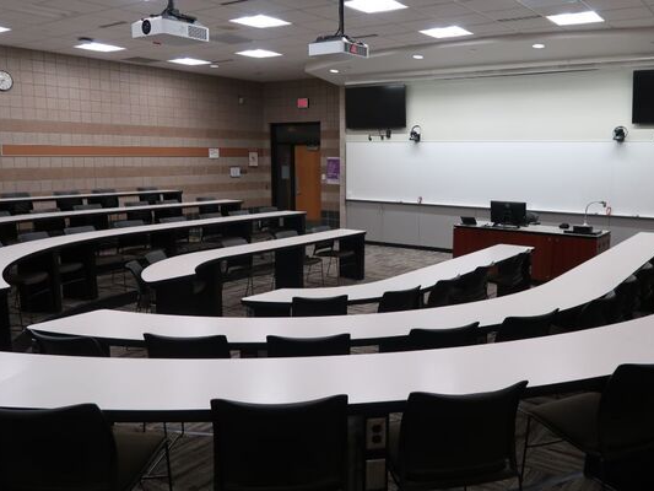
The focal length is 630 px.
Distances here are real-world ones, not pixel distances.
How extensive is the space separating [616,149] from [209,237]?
20.0 ft

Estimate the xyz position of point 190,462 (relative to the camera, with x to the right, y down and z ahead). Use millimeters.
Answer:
(-760, 1209, 3515)

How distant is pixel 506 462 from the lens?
8.04ft

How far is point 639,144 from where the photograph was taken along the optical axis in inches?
353

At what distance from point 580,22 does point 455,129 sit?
11.3ft

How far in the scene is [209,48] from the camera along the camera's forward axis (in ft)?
32.3

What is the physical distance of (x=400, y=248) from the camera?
38.2 feet

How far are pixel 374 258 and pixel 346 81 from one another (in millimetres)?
3574

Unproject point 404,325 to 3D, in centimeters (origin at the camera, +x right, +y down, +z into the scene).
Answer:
(44, 45, 356)

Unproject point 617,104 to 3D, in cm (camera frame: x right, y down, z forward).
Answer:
(419, -203, 914)

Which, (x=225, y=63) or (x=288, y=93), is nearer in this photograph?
(x=225, y=63)

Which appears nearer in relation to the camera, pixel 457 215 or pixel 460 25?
pixel 460 25

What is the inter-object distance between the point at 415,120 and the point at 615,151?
3.46 m

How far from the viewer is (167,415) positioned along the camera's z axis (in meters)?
2.18

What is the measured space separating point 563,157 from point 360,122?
12.5 ft

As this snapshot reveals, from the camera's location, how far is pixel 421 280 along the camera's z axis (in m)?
5.39

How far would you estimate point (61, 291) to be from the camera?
7208mm

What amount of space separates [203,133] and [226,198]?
4.87 feet

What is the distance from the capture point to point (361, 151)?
12.0 meters

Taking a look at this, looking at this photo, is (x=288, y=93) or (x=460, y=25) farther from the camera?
(x=288, y=93)

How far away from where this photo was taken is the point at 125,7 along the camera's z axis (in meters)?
7.07

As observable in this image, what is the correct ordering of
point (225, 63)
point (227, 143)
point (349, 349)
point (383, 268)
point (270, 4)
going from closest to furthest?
point (349, 349)
point (270, 4)
point (383, 268)
point (225, 63)
point (227, 143)

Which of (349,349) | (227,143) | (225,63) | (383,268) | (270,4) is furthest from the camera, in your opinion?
(227,143)
